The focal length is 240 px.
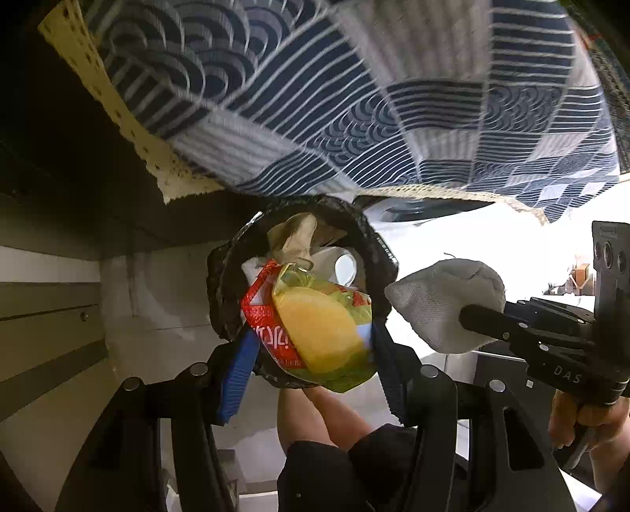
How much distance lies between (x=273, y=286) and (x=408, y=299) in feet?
0.332

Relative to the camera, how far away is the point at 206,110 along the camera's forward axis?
9.4cm

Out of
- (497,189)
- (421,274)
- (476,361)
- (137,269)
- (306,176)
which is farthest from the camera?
(476,361)

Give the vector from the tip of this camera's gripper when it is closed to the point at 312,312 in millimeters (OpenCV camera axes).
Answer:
(-1, -13, -25)

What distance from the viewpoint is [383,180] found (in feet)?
0.874

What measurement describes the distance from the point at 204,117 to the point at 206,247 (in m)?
0.729

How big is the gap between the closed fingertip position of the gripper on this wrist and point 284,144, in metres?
0.122

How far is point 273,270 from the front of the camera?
0.387 feet

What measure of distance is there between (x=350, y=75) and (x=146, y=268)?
85.8cm

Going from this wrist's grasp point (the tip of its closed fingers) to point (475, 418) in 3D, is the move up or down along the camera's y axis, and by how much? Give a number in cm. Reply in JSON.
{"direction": "down", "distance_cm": 1.7}

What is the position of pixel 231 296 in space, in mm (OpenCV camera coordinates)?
(-111, 43, 303)

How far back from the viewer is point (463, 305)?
0.474 feet

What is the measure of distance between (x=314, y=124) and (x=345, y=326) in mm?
129

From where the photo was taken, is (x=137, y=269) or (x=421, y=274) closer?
(x=421, y=274)

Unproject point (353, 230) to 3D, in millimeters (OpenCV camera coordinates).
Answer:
(53, -46, 337)

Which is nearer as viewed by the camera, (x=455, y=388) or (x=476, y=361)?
(x=455, y=388)

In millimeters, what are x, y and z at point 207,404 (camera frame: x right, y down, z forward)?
(-34, 44, 62)

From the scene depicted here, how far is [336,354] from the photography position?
100mm

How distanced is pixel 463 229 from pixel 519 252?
1.909ft

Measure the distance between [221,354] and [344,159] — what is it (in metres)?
0.192

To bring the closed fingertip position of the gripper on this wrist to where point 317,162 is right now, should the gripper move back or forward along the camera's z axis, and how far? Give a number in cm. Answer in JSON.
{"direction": "forward", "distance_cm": 7.0}

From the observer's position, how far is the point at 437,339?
5.92 inches

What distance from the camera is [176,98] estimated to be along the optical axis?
7.9 cm

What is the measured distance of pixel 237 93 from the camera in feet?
0.302

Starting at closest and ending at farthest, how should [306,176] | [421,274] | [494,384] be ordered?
[494,384] → [421,274] → [306,176]

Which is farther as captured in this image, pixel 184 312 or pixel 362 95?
pixel 184 312

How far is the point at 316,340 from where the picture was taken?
0.101 m
